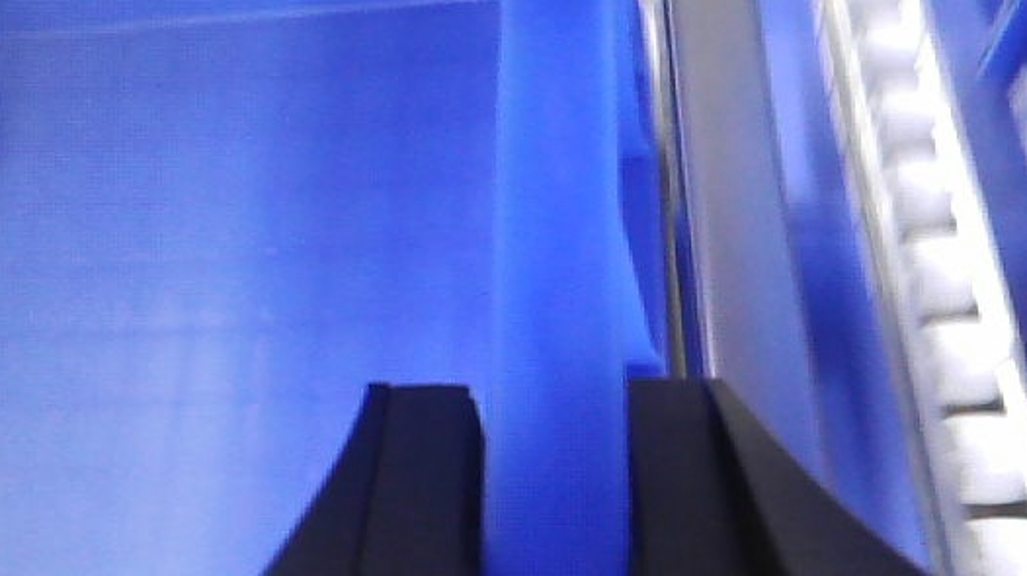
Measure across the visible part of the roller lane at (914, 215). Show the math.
True size: about 4.4 cm
Edge pixels: (864, 228), (981, 198)
Apparent size = sqrt((981 - 864)^2 + (228 - 198)^2) = 121 px
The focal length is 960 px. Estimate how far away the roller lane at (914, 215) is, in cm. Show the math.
Distance = focal length * true size / apparent size = 960 * 4.4 / 121 = 34.9 cm
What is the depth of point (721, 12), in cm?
34.9
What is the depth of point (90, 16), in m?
0.341
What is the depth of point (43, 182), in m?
0.327
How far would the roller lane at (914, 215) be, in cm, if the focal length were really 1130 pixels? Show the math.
Distance = focal length * true size / apparent size = 1130 * 4.4 / 121 = 41.1 cm
